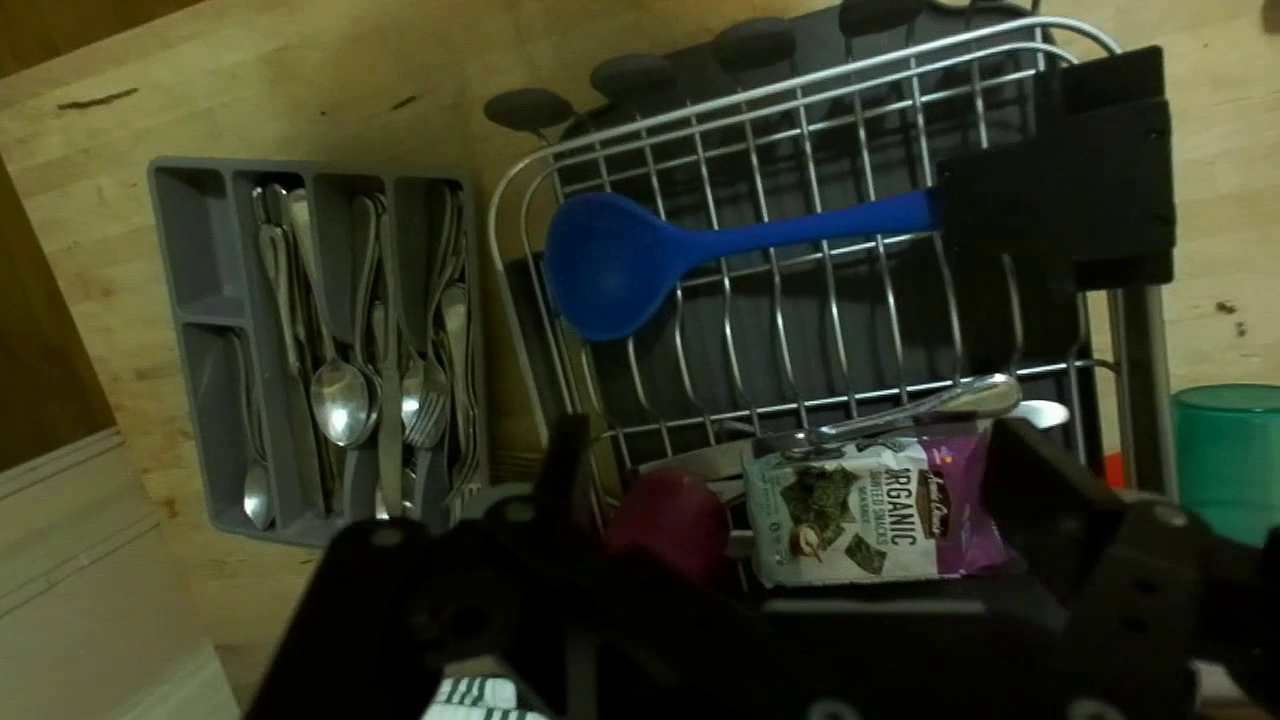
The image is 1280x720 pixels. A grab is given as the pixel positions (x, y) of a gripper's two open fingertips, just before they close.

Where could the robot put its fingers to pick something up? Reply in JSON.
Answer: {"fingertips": [[529, 73], [547, 144]]}

